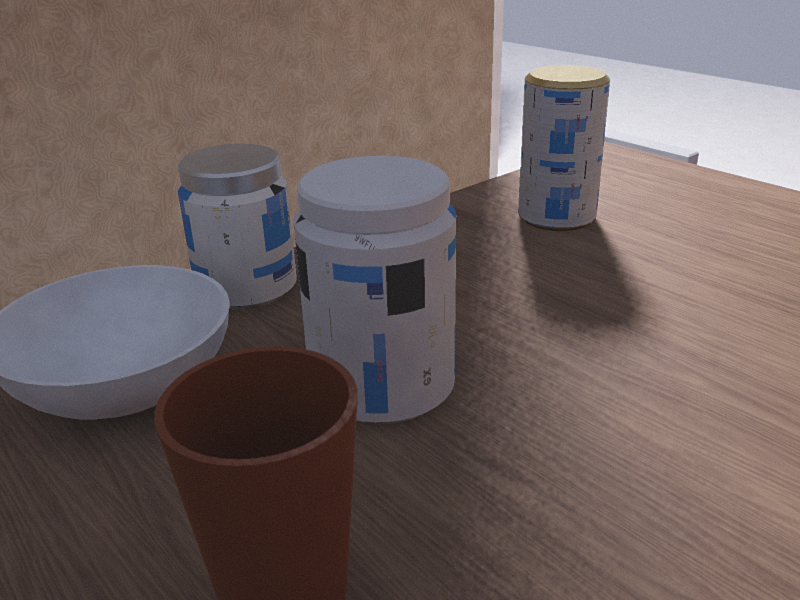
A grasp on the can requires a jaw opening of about 2.5 inches.
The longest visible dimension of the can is 5.2 inches.
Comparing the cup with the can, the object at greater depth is the can.
